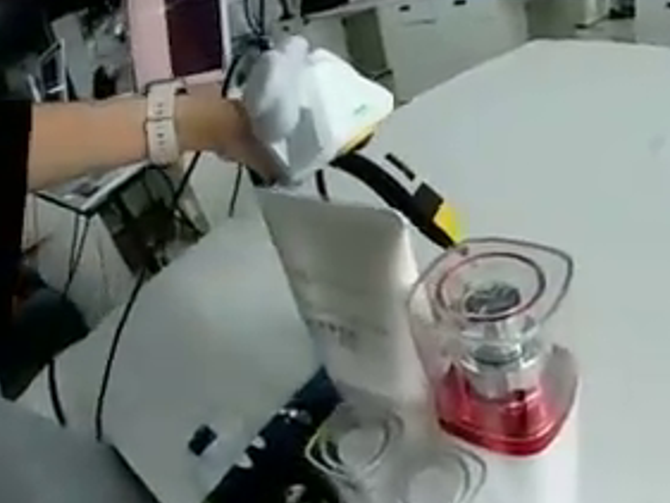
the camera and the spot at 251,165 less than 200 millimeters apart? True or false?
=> False.
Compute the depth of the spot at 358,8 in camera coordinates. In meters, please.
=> Approx. 3.072 meters.
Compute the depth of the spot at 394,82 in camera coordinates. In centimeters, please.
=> Approx. 325.3 centimeters.
